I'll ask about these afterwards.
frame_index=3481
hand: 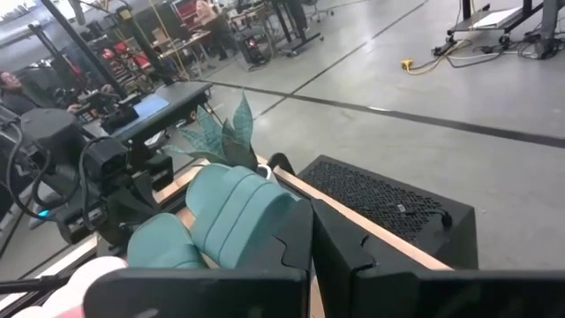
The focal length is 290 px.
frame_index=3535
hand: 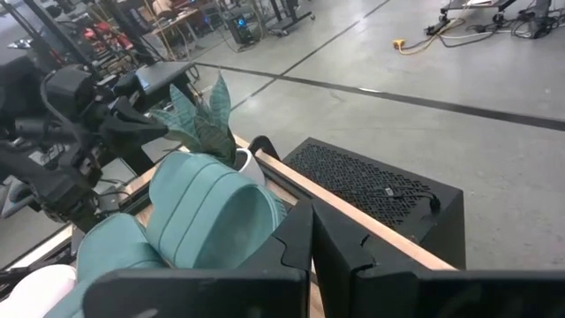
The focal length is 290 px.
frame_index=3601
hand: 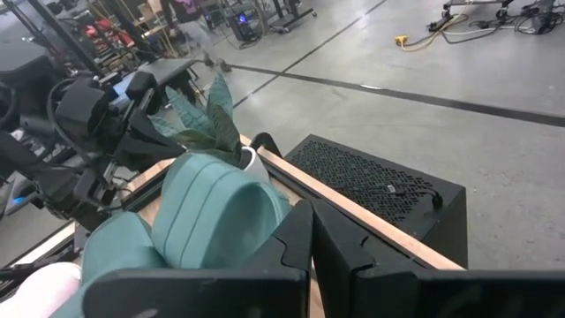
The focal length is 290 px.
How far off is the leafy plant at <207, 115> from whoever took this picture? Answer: That's 1.7 ft.
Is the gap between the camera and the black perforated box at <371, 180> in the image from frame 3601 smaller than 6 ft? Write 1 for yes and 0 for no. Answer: 1
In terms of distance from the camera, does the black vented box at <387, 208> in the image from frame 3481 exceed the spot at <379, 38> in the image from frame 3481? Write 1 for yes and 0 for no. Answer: 0
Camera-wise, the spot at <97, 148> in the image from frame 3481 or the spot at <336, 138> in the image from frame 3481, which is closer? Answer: The spot at <97, 148> in the image from frame 3481 is in front.
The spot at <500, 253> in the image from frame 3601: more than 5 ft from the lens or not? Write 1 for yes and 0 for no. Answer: 0
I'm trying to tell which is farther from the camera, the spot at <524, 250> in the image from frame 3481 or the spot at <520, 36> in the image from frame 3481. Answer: The spot at <520, 36> in the image from frame 3481 sits farther back.
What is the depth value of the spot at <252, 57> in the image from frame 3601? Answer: About 13.6 ft.
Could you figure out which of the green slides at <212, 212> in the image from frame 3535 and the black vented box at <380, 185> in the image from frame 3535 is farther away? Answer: It would be the black vented box.
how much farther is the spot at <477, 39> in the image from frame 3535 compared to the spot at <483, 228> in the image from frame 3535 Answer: 3.7 ft farther.
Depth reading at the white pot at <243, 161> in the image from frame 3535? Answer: Around 1.9 ft.
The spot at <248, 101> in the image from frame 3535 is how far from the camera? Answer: Depth: 10.3 ft.
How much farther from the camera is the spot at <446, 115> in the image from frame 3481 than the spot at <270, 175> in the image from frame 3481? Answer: About 4.6 ft.
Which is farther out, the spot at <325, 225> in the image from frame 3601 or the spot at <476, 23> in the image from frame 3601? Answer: The spot at <476, 23> in the image from frame 3601 is the more distant one.
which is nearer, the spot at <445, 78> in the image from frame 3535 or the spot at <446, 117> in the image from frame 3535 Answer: Closer: the spot at <446, 117> in the image from frame 3535
